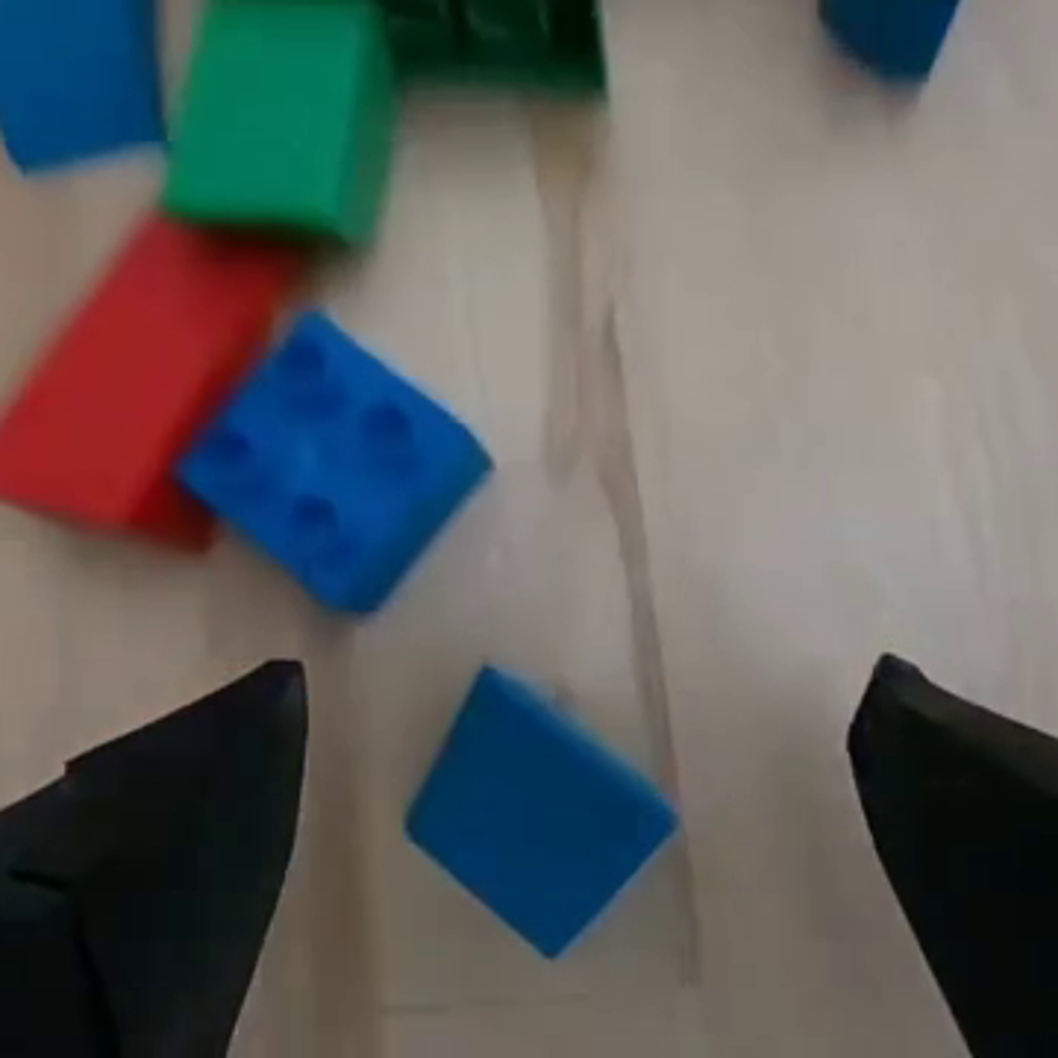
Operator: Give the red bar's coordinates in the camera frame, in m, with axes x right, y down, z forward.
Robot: (-0.059, -0.024, 0.151)
